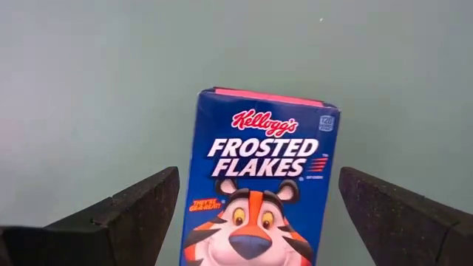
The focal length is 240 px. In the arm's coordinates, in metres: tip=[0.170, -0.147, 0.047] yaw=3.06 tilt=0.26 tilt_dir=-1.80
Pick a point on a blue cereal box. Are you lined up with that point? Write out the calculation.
Blue cereal box: pixel (264, 134)
Where the gripper would land: (259, 174)
Error right in the image ≈ 0.002 m
Error up in the image ≈ 0.020 m
Image right, in the arm's axes = (cos(yaw), sin(yaw)) = (cos(3.06), sin(3.06)) = (-0.997, 0.082)
Image up, in the arm's axes = (-sin(yaw), cos(yaw)) = (-0.082, -0.997)
Move = error right × image right + error up × image up = 0.002 × (-0.997, 0.082) + 0.020 × (-0.082, -0.997) = (-0.004, -0.020) m
Target = tip + move = (0.170, -0.147) + (-0.004, -0.020) = (0.166, -0.167) m
Length of the move = √((-0.004)² + (-0.020)²) = 0.02040 m
Lined up (within 0.02 m)? 0.02040 ≥ 0.02, so no
